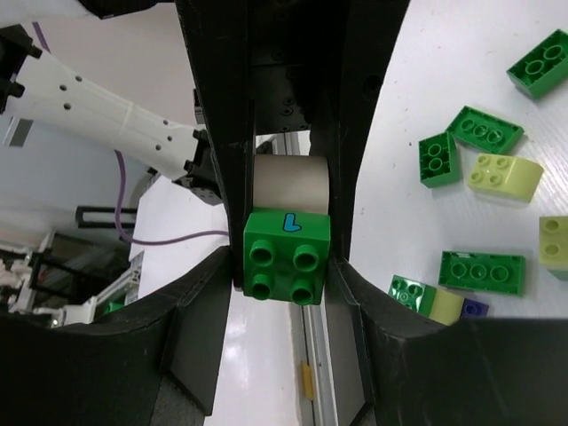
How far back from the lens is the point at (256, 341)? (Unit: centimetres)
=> approximately 46.5 centimetres
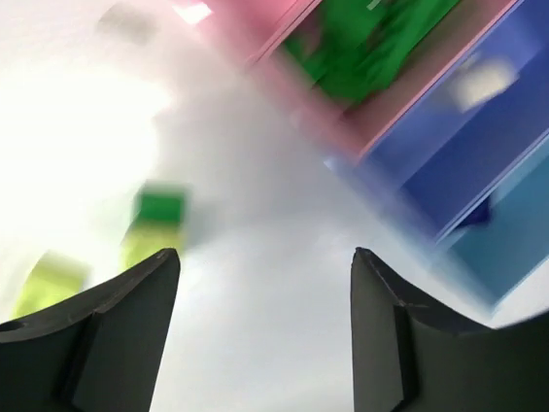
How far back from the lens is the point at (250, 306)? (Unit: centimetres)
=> approximately 29.8 centimetres
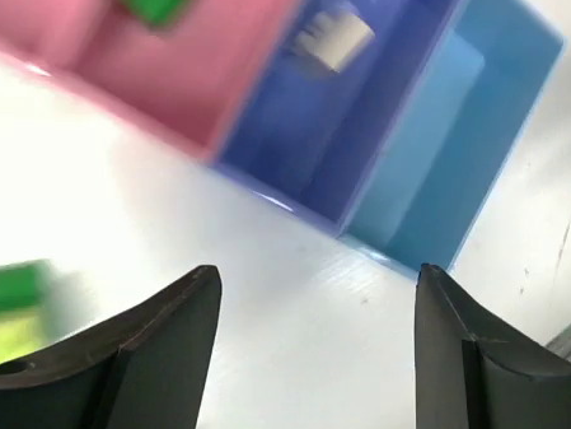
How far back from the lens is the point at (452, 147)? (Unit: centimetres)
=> approximately 33.5 centimetres
